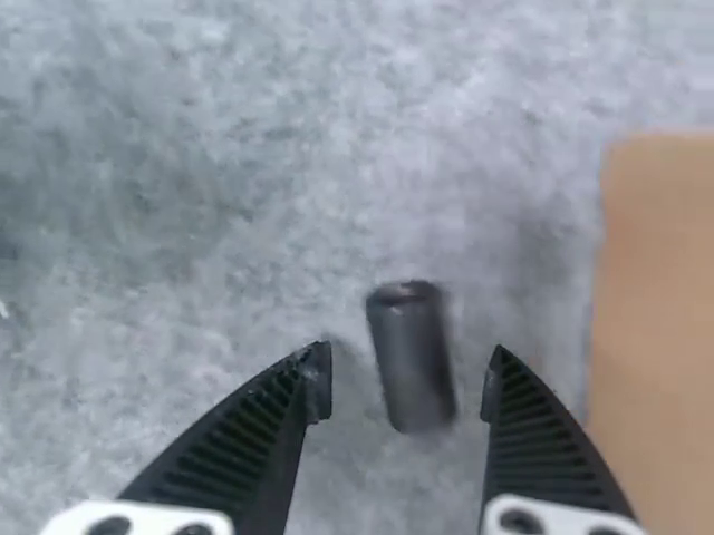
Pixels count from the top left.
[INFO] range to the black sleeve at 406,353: 122 mm
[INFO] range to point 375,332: 125 mm
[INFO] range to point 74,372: 117 mm
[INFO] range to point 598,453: 88 mm
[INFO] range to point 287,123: 111 mm
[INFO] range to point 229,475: 84 mm
